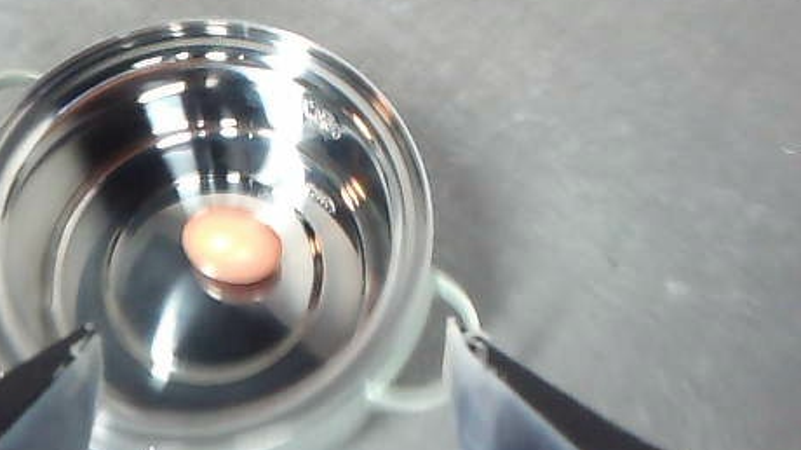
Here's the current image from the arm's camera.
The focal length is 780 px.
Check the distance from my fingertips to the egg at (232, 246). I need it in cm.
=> 30.1 cm
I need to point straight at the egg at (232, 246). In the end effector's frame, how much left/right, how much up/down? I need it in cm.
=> Left: 3.0 cm, then down: 11.1 cm
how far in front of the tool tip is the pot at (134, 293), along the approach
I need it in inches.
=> 11.2 in
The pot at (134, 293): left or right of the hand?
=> Left
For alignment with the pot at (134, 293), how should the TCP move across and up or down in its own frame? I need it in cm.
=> Left: 8.7 cm, then down: 14.4 cm
